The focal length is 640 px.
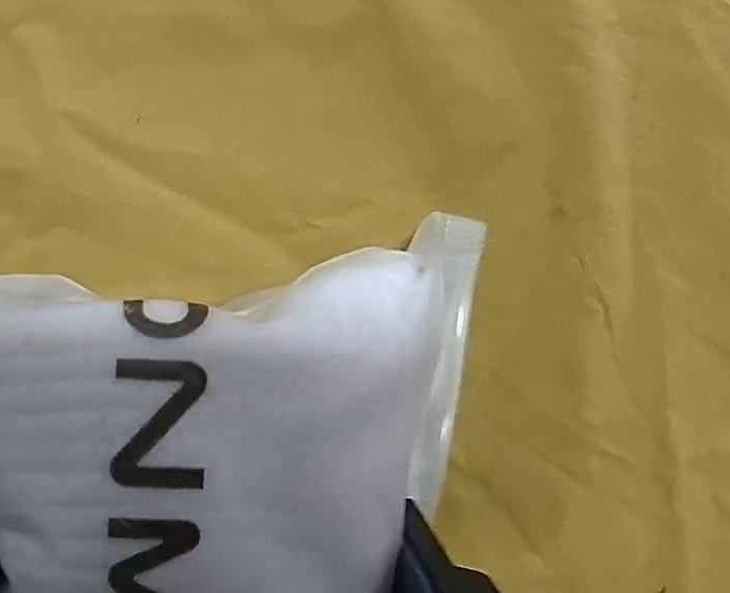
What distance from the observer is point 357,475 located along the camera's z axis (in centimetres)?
10.0

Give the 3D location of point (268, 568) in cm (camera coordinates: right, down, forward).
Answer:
(-1.4, 4.3, 9.3)

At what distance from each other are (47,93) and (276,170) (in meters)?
0.060

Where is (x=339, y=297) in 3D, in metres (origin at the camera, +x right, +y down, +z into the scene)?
(-0.004, 0.000, 0.100)

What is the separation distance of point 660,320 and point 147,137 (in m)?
0.137

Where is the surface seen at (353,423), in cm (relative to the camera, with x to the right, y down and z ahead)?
(-0.2, 2.0, 9.9)

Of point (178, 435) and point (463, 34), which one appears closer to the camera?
point (178, 435)

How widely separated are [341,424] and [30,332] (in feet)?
0.164

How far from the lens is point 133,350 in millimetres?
86

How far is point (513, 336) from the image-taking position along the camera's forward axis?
0.148 m

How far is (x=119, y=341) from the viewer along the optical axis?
0.086m

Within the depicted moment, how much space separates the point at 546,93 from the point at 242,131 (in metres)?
0.077

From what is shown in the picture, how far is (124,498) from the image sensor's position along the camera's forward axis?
86 mm

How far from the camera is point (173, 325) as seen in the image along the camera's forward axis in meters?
0.089

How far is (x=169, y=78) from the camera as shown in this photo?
141 mm

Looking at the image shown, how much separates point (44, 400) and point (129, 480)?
0.018 meters

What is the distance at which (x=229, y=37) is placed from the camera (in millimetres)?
143

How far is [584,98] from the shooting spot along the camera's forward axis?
0.500 feet

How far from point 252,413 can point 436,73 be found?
99mm

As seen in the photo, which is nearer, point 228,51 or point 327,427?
point 327,427

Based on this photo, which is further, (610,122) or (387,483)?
(610,122)
